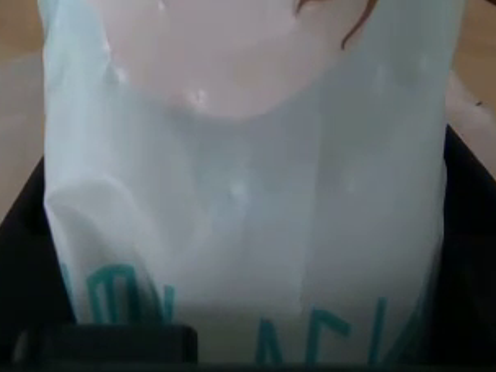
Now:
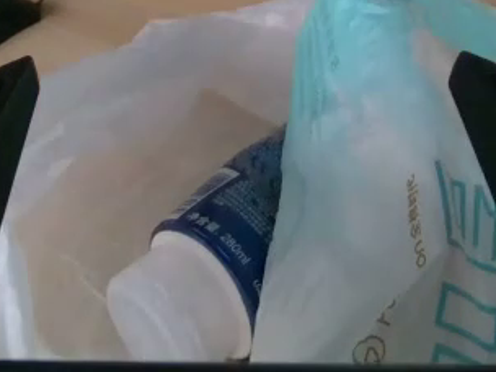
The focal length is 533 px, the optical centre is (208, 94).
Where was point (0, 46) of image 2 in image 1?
out of view
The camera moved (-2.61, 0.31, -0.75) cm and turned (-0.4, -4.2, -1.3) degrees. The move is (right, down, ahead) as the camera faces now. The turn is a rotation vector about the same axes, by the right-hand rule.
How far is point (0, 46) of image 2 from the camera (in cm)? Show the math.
In image 1: out of view, so can't triangulate
Depth by eye ≈ 46.4 cm
